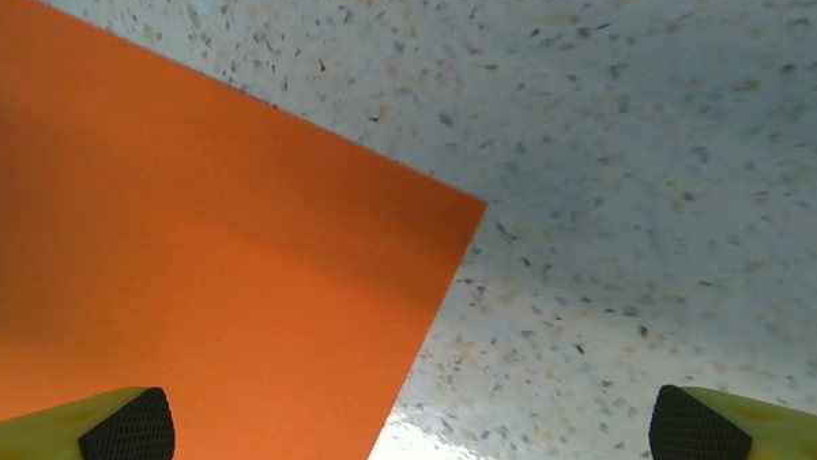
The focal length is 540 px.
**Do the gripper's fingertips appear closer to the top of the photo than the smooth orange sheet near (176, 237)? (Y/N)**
N

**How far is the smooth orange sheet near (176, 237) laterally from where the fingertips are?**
7.2 cm left

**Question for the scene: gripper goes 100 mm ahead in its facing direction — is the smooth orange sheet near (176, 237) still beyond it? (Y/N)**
N

